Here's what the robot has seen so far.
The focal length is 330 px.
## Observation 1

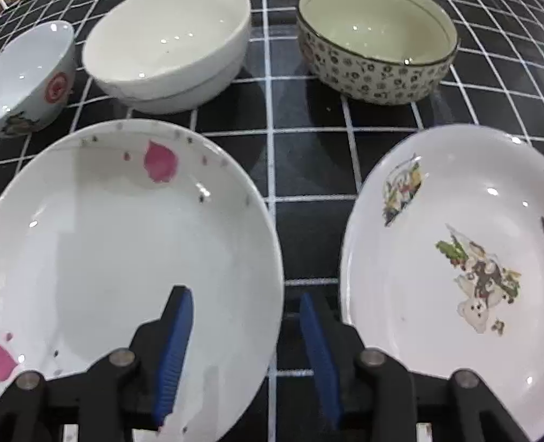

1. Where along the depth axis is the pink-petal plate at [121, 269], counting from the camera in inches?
Around 6 inches
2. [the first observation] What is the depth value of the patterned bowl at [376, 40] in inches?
Around 8 inches
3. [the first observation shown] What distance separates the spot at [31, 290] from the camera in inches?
Around 6 inches
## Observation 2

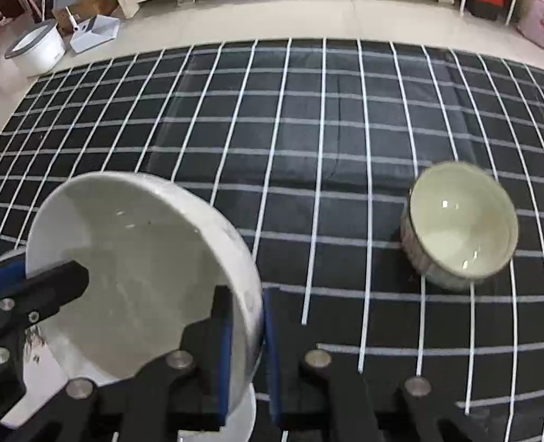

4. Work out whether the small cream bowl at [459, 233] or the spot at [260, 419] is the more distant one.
The small cream bowl at [459, 233]
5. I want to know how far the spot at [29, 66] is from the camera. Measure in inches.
Around 44 inches
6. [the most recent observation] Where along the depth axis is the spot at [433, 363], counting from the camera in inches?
Around 9 inches
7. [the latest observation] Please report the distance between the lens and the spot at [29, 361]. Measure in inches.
Around 9 inches
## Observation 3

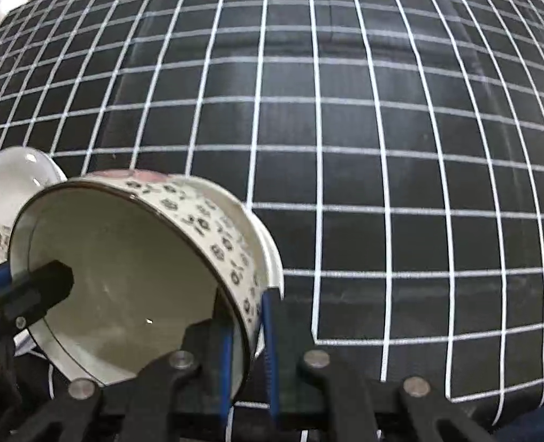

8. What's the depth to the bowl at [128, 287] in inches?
Around 5 inches
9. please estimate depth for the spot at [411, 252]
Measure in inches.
Around 8 inches
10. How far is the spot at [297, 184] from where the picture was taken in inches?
Around 9 inches
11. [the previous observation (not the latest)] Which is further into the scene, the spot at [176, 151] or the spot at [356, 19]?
The spot at [356, 19]
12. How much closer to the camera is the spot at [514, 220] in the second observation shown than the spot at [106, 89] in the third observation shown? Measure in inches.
2 inches
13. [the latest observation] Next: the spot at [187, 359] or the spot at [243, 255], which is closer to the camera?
The spot at [187, 359]
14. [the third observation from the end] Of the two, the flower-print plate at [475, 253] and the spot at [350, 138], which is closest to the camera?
The flower-print plate at [475, 253]
